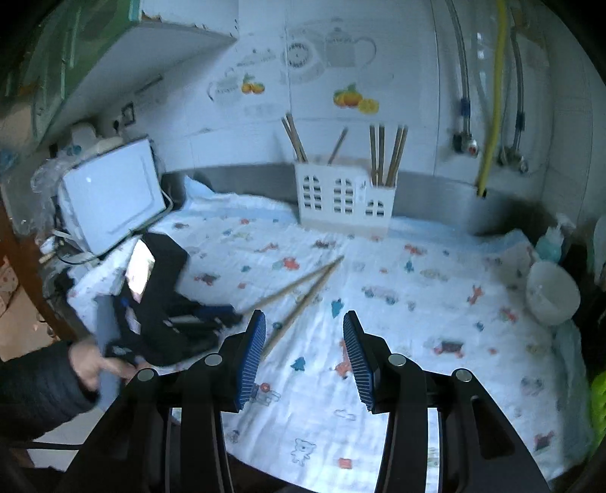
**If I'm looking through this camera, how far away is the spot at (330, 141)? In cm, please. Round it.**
The camera is 47 centimetres from the spot at (330, 141).

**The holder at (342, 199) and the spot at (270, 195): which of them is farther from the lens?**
The spot at (270, 195) is further away.

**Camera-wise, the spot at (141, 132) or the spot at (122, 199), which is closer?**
I'd say the spot at (122, 199).

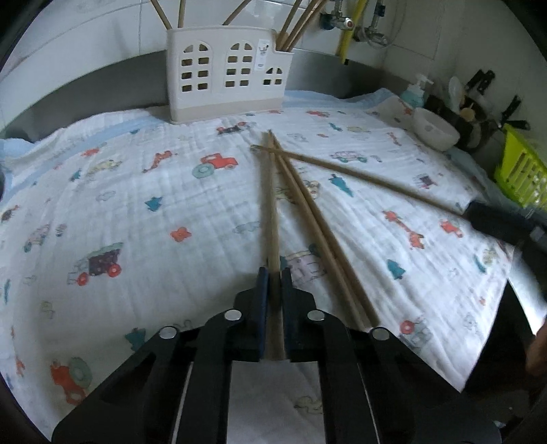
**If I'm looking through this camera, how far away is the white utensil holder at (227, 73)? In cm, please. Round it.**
The camera is 23 centimetres from the white utensil holder at (227, 73).

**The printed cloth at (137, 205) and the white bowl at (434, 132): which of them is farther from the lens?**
The white bowl is further away.

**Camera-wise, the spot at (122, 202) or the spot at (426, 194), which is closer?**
I'd say the spot at (122, 202).

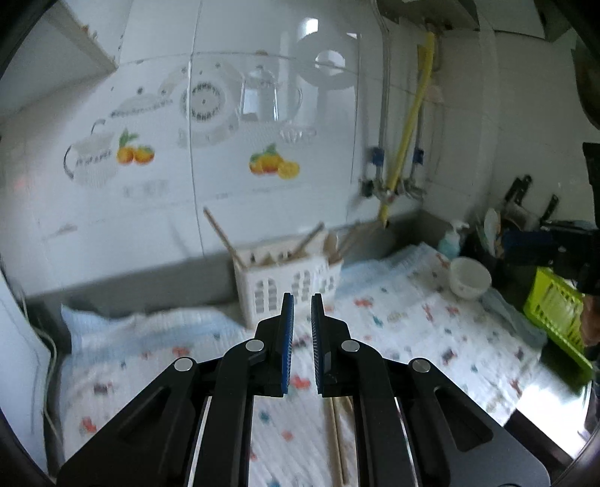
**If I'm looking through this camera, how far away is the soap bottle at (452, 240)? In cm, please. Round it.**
The camera is 54 centimetres from the soap bottle at (452, 240).

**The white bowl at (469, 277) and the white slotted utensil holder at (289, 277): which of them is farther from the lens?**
The white bowl is further away.

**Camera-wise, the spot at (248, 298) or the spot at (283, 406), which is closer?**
I'd say the spot at (283, 406).

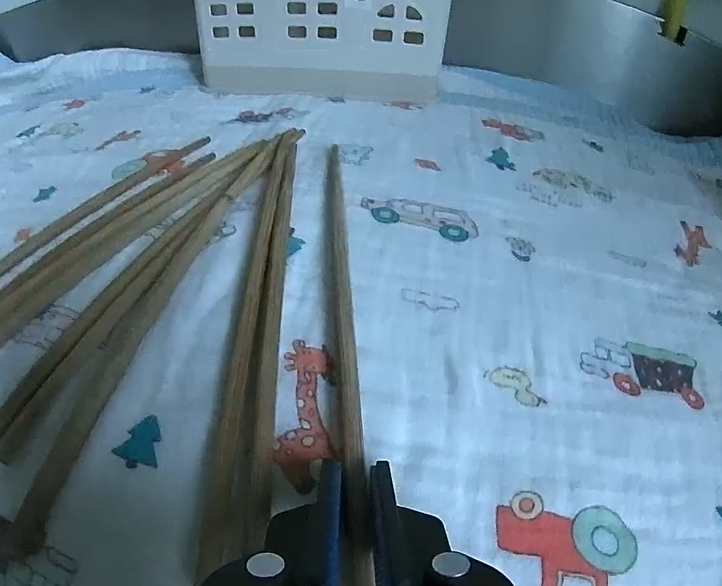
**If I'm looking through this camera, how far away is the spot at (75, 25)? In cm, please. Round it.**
The camera is 39 centimetres from the spot at (75, 25).

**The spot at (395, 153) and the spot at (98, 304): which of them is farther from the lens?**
The spot at (395, 153) is further away.

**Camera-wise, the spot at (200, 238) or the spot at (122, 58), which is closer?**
I'd say the spot at (200, 238).

